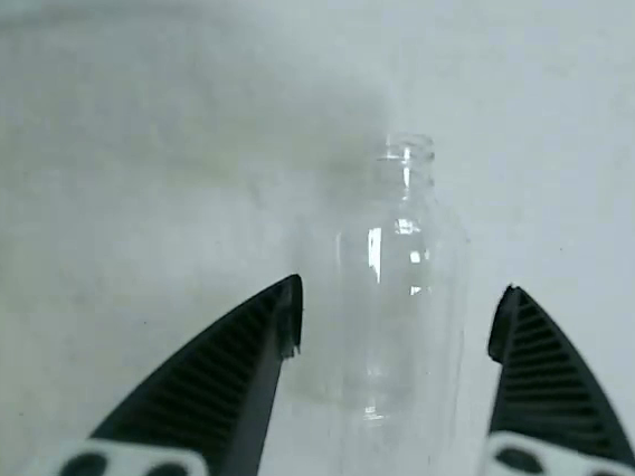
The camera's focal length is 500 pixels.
Q: Please report the distance between the lens and the spot at (596, 121). Report lengths in centimeters. Tell me briefly.
A: The range from the camera to the spot at (596, 121) is 14.9 centimetres.
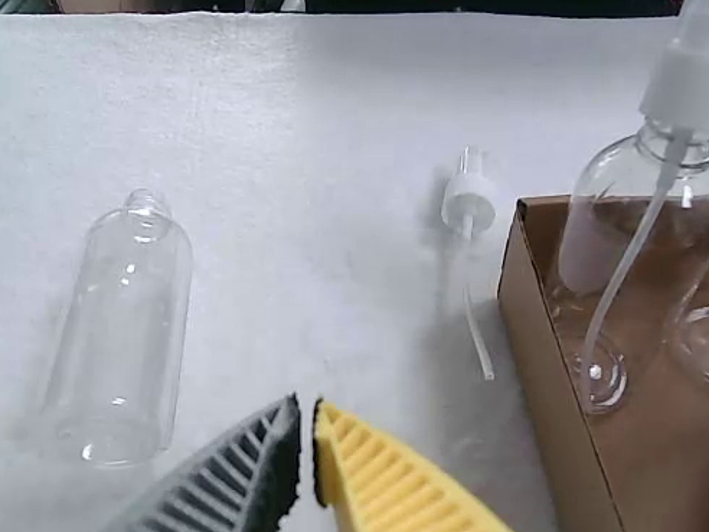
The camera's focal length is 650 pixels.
Q: Please report the distance between the lens and the spot at (626, 456). Report lengths in centimeters. Tell me briefly.
A: The range from the camera to the spot at (626, 456) is 21.8 centimetres.
